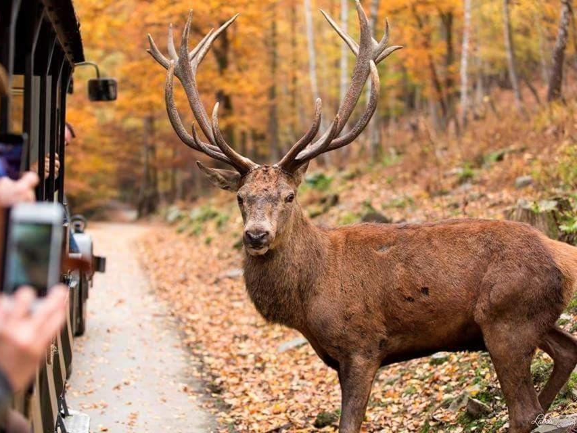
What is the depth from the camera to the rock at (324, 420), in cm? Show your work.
Opposite edges: (313, 423), (338, 417)
Real span across the view ≈ 24.7 cm
Span in the image = sqrt((338 - 313)^2 + (423 - 417)^2) = 26 px
Focal length ≈ 770 px
Distance = focal length * real span / span in the image = 770 * 24.7 / 26 = 731.5 cm
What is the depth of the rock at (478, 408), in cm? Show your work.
Opposite edges: (465, 409), (492, 409)
Real span across the view ≈ 22.2 cm
Span in the image = 492 - 465 = 27 px
Distance = focal length * real span / span in the image = 770 * 22.2 / 27 = 633.1 cm
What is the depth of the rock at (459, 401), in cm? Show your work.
Opposite edges: (448, 409), (468, 393)
Real span across the view ≈ 22.2 cm
Span in the image = sqrt((468 - 448)^2 + (409 - 393)^2) = 26 px
Distance = focal length * real span / span in the image = 770 * 22.2 / 26 = 657.5 cm
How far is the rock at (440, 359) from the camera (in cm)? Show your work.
Opposite edges: (429, 359), (449, 356)
Real span across the view ≈ 20.7 cm
Span in the image = sqrt((449 - 429)^2 + (359 - 356)^2) = 20 px
Distance = focal length * real span / span in the image = 770 * 20.7 / 20 = 797.0 cm
